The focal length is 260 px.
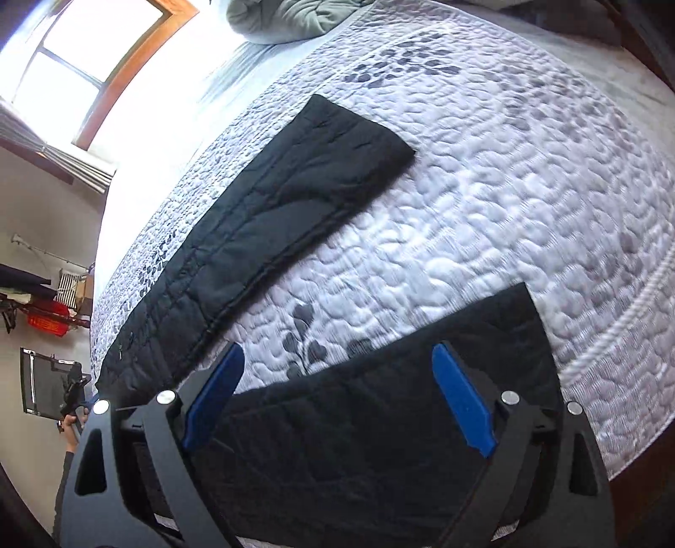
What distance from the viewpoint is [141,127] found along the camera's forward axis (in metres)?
1.26

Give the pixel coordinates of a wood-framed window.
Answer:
(84,55)

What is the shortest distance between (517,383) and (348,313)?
14.9 cm

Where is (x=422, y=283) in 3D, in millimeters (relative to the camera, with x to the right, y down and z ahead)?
(66, 6, 196)

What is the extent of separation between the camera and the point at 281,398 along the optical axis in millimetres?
219

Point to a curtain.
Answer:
[55,156]

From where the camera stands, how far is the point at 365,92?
0.29m

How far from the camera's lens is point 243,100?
48.2 cm

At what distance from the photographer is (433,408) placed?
16.3cm

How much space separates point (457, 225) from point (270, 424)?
0.25m

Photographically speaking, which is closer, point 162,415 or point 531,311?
point 162,415

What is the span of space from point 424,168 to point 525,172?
100 millimetres

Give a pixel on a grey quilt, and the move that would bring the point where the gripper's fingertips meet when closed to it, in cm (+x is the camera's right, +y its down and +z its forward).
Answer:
(527, 177), offset (16.6, -12.3, 4.2)

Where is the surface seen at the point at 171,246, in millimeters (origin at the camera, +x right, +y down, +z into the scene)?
(-328, -57, 430)

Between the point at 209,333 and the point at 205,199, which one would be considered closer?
the point at 209,333

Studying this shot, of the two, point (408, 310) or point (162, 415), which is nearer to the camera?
point (162, 415)

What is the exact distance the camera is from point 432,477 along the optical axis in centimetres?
14.7

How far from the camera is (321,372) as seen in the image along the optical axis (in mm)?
209

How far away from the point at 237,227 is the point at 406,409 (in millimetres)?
271

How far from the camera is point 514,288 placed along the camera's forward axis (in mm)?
156
